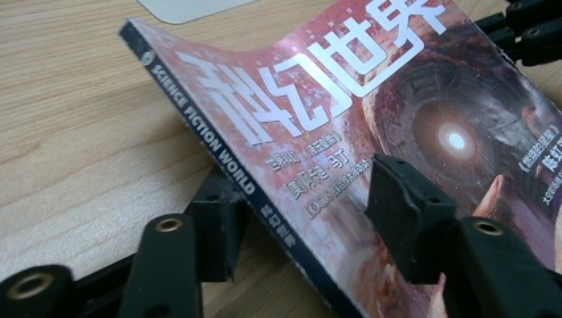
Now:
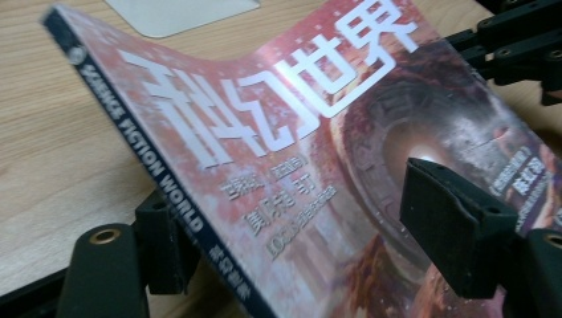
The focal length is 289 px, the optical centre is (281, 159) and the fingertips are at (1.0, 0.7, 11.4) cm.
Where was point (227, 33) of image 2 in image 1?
[243, 20]
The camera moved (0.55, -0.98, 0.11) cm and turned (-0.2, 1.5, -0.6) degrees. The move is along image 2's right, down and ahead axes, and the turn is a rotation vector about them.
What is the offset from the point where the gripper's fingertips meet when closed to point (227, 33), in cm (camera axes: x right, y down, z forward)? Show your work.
Same point in image 1: (243, 20)
Lens distortion: small
Without the rotation = (243, 20) rotated by (0.2, -1.5, 0.6) degrees = (237, 18)
Disparity in y = 18 - 33 = -15 px
Pixels from centre = 18 - 159 = -141 px
Depth = (focal length * move down - pixels from centre * move ahead) / disparity = (289 * (-0.98) - (-141) * 0.11) / (-15) = (-283.22 - (-15.51)) / (-15) = -267.71 / (-15) = 17.8 cm
Right of the camera = (x - centre x) * depth / focal length = (227 - 281) * 17.8 / 289 = -3.3 cm
Down from the camera = (y - centre y) * depth / focal length = (33 - 159) * 17.8 / 289 = -7.8 cm
From the fingertips = (right, down, depth) - fingertips = (-3.3, -7.8, 17.8) - (1.0, 0.7, 11.4) = (-4.3, -8.5, 6.4) cm
Between the fingers? no
